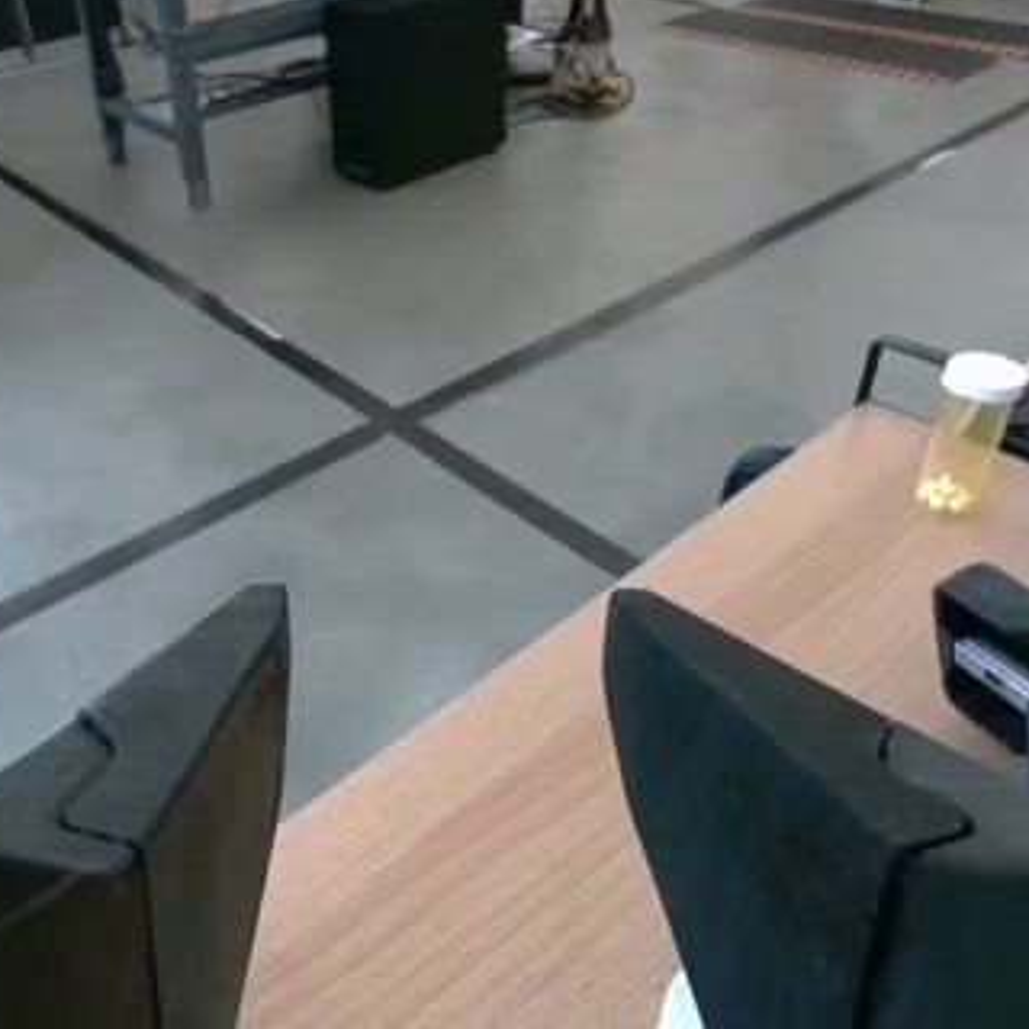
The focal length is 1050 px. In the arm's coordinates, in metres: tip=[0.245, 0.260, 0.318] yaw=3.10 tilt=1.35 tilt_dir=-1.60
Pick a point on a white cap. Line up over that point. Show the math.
White cap: at (982, 374)
Where the gripper would land: below the image
Gap right in the image: about 0.208 m
Gap up in the image: about 0.258 m
Image right, in the arm's axes = (cos(yaw), sin(yaw)) = (cos(3.10), sin(3.10)) = (-0.999, 0.042)
Image up, in the arm's axes = (-sin(yaw), cos(yaw)) = (-0.042, -0.999)
Move = gap right * image right + gap up * image up = 0.208 * (-0.999, 0.042) + 0.258 * (-0.042, -0.999) = (-0.219, -0.249) m
Goal = tip + move = (0.245, 0.260) + (-0.219, -0.249) = (0.026, 0.011) m
Length of the move = sqrt((-0.219)^2 + (-0.249)^2) = 0.332 m
Lined up before the move (within 0.02 m)? 0.332 >= 0.02, so no
